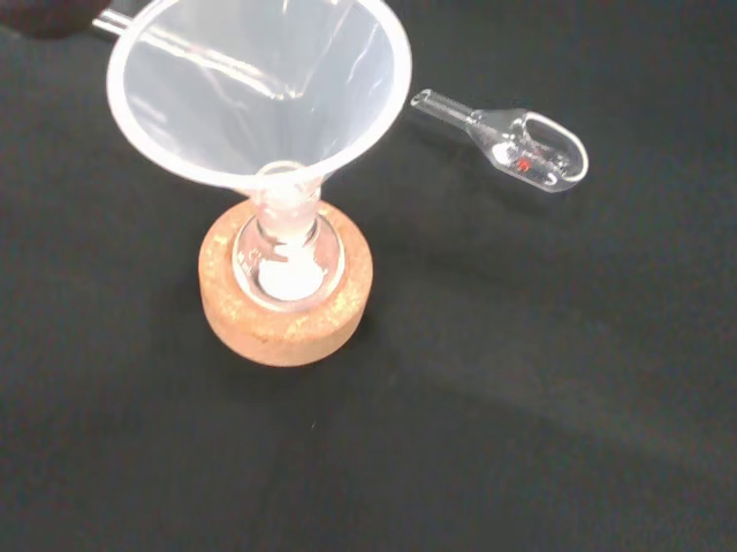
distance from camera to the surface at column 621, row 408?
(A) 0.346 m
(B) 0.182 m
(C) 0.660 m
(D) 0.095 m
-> (A)
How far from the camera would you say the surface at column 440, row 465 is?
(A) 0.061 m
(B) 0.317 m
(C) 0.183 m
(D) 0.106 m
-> (B)
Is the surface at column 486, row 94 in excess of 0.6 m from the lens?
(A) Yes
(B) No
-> (B)
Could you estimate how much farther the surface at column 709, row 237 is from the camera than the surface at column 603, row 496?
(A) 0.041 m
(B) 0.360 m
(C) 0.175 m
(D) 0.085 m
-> (D)
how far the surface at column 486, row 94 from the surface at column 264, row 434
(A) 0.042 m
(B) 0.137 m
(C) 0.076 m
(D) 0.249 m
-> (D)
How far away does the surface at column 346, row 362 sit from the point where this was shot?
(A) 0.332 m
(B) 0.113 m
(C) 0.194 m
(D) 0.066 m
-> (A)
